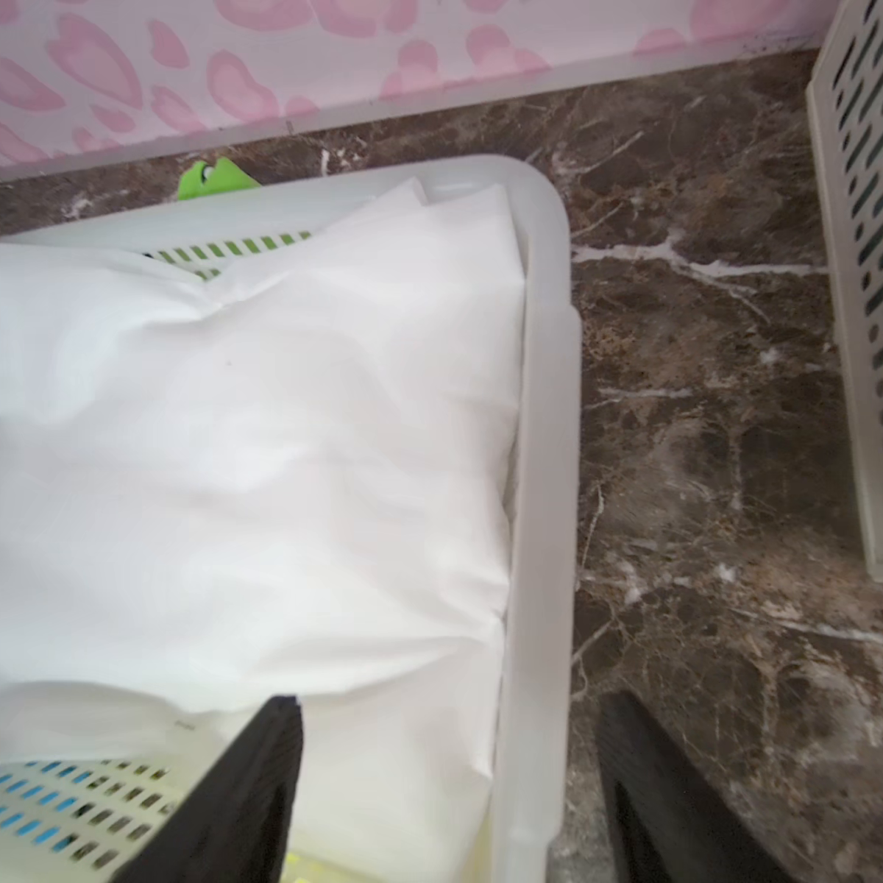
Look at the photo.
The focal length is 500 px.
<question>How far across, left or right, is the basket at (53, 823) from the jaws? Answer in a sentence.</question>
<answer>The lateral move that lines the hand up with the basket at (53, 823) is 6.1 in to the left.</answer>
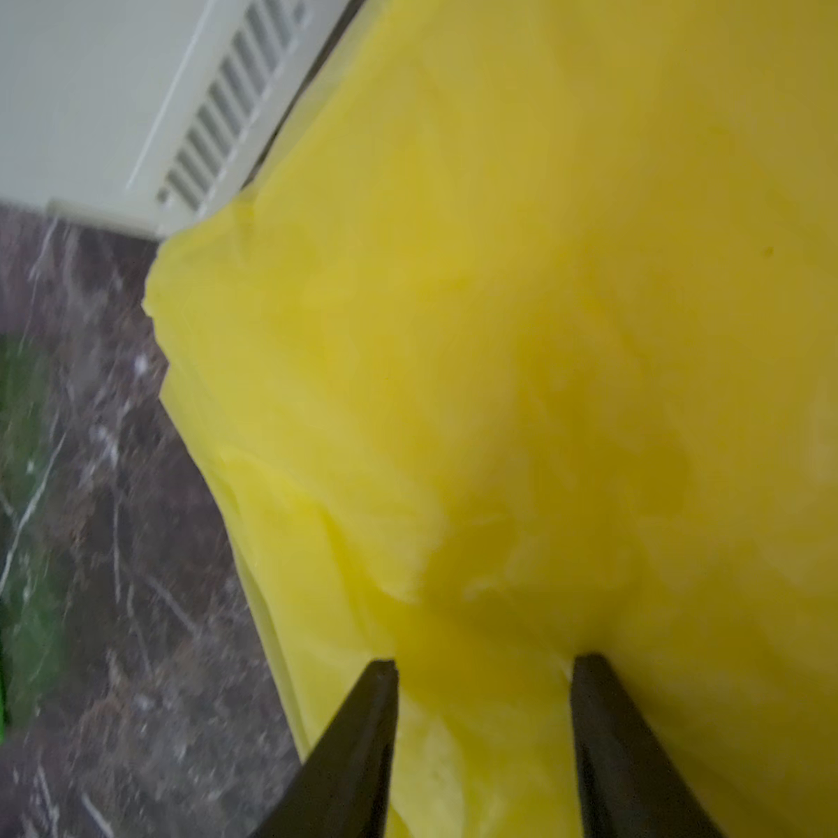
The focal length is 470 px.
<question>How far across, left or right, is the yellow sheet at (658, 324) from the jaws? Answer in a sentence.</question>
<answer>The lateral move that lines the hand up with the yellow sheet at (658, 324) is 1.3 in to the right.</answer>
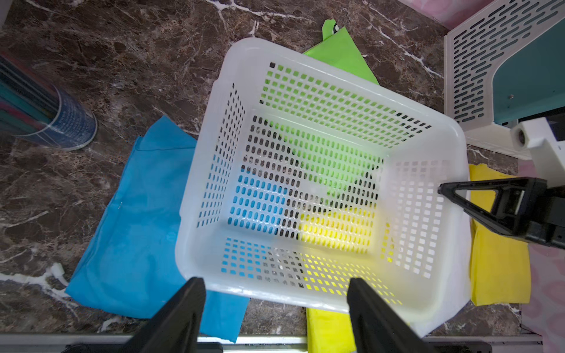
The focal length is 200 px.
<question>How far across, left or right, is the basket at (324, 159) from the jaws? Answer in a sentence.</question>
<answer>The lateral move that lines the hand up with the basket at (324, 159) is 3.3 in to the right.</answer>
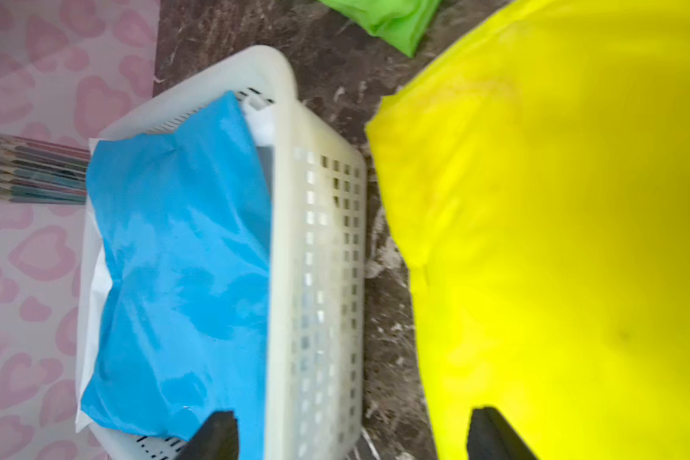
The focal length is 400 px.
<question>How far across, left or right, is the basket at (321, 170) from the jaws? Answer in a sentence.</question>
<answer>The lateral move that lines the hand up with the basket at (321, 170) is 0.6 in to the left.</answer>
